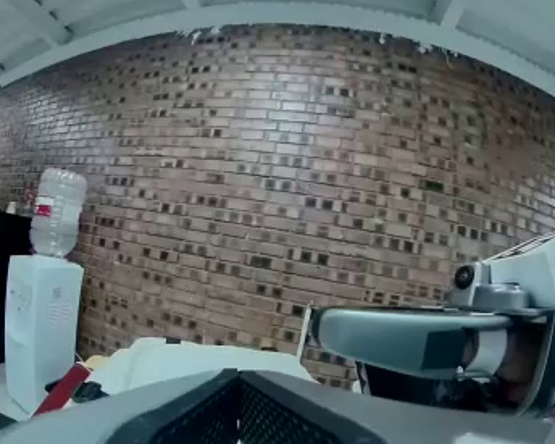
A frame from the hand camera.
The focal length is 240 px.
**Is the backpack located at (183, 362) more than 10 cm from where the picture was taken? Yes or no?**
yes

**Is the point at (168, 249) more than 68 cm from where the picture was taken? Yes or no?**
yes

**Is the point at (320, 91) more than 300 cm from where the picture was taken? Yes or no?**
no

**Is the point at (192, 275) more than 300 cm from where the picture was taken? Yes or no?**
no

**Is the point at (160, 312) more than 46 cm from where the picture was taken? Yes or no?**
yes

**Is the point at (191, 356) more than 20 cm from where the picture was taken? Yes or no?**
yes

